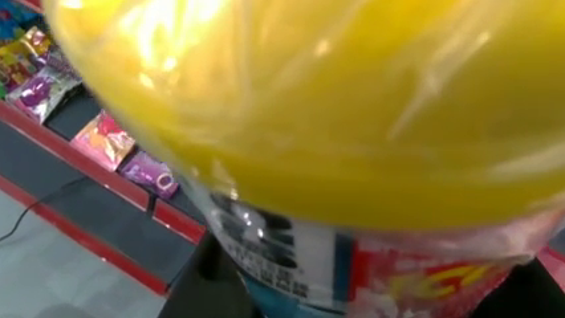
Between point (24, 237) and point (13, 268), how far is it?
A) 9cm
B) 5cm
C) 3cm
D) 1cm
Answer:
A)
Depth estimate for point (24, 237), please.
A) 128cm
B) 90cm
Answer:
A)
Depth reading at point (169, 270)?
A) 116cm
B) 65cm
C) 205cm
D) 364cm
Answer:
A)
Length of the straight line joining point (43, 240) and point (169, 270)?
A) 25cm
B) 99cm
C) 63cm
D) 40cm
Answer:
D)
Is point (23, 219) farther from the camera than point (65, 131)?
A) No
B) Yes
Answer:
B)
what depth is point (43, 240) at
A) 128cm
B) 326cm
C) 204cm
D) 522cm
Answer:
A)
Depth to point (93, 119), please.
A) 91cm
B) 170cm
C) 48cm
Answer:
A)
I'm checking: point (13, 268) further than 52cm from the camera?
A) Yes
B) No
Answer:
A)
